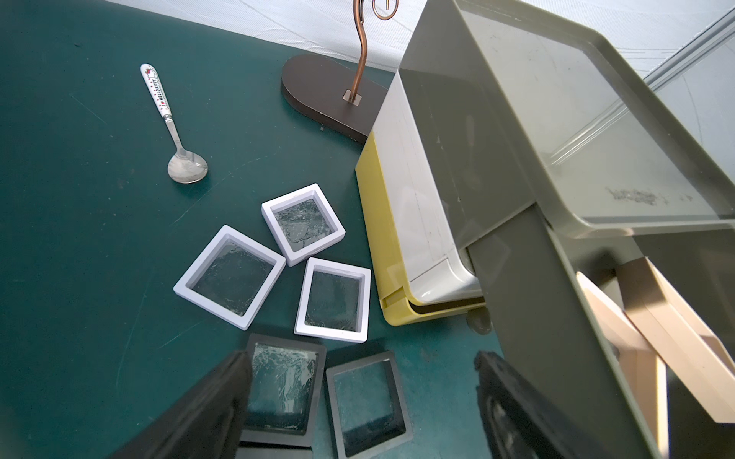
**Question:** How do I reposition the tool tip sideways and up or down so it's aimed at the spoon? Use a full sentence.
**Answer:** The gripper is lined up with the spoon once it moves 0.185 meters left and 0.014 meters up.

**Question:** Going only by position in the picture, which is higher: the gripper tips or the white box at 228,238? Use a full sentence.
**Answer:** In the picture, the white box at 228,238 appears higher than the gripper tips.

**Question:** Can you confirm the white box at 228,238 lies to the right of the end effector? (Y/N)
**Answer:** N.

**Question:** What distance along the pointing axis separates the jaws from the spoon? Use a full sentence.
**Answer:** The gripper's remaining advance to be level with the spoon is 0.203 meters.

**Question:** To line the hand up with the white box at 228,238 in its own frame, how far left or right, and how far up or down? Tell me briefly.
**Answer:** It's 0.134 meters left and 0.039 meters down.

